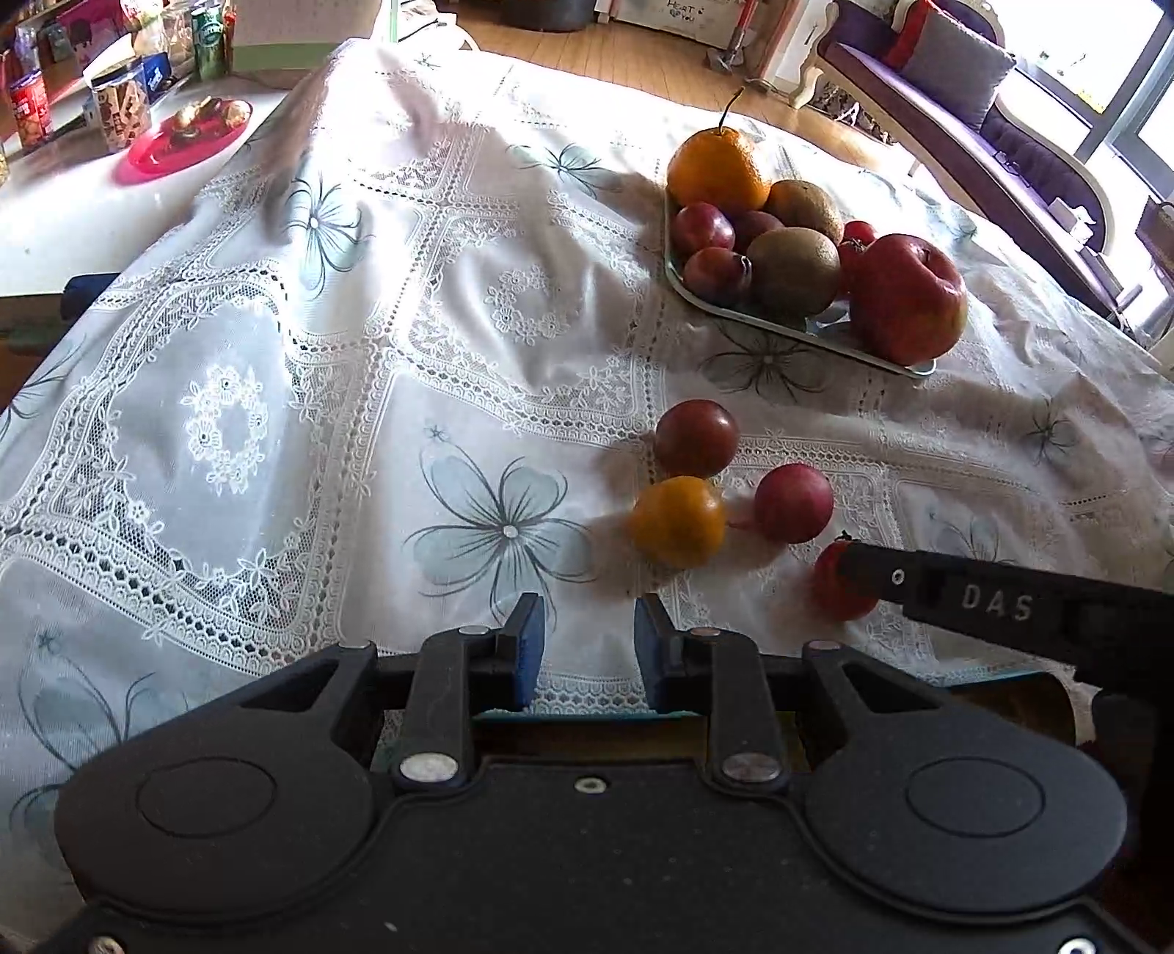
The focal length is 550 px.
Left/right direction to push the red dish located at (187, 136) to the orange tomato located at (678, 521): right.
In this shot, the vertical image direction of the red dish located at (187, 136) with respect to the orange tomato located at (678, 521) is up.
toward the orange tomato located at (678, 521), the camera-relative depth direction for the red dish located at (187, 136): closer
